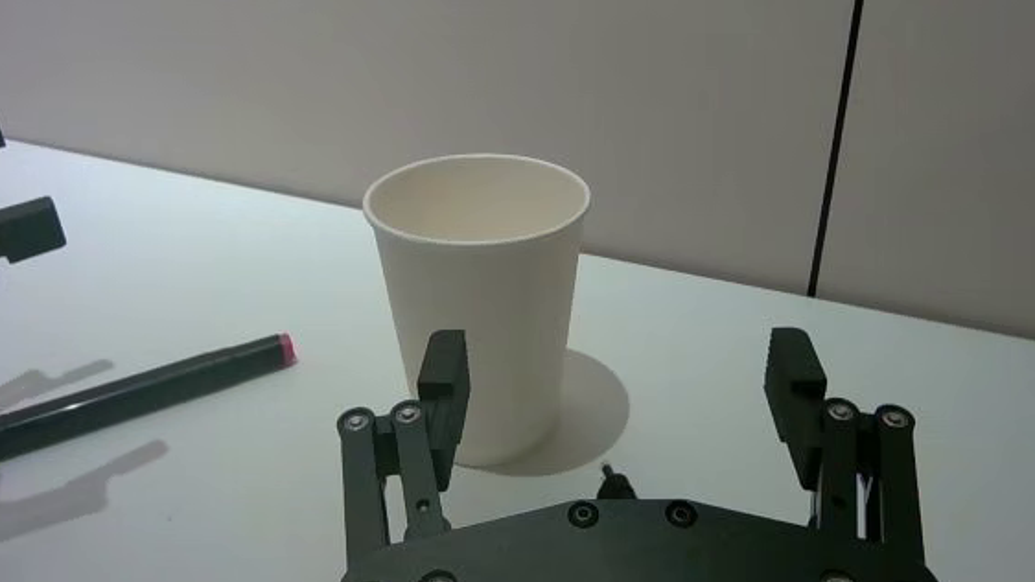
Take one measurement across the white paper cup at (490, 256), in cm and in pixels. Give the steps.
True size ≈ 13.0 cm
Endpoints: (464, 155), (539, 441)
Size in the image = √((539 − 464)² + (441 − 155)²) = 296 px
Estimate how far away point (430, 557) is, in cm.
10.9
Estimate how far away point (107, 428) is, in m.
0.324
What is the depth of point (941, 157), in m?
0.386
